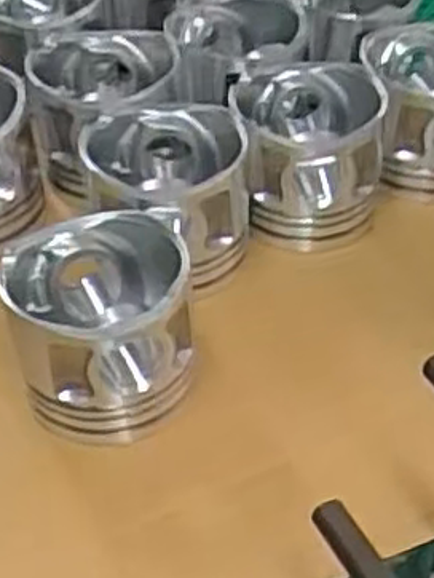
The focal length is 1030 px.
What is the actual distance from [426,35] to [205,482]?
323 millimetres

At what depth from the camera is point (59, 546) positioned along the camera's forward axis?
0.445m

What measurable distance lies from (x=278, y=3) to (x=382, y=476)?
0.333 metres

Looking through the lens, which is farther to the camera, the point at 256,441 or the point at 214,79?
the point at 214,79

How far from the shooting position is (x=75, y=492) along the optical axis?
46.6 cm

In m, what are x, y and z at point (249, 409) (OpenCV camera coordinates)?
(0.016, 0.058, 0.495)

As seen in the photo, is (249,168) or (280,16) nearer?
(249,168)

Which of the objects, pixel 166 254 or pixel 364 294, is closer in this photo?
pixel 166 254

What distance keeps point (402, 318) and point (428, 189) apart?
0.354 feet

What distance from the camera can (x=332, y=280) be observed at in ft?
1.881

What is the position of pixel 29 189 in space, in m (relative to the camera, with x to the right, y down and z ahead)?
(-0.105, -0.055, 0.601)

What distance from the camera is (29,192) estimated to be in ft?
1.969

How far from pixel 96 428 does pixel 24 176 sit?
17.6 centimetres

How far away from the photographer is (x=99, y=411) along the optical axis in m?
0.476

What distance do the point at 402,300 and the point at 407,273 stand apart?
0.021 metres

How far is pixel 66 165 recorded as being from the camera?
2.028 ft

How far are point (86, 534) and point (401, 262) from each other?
24.2cm

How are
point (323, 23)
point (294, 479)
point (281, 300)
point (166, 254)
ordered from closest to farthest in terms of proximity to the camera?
point (294, 479) < point (166, 254) < point (281, 300) < point (323, 23)

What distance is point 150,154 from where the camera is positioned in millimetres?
589

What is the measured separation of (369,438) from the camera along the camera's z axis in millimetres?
481

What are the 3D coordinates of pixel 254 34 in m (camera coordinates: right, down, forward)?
(0.025, -0.161, 0.676)

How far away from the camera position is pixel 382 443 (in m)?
0.479

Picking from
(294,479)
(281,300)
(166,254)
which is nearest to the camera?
(294,479)
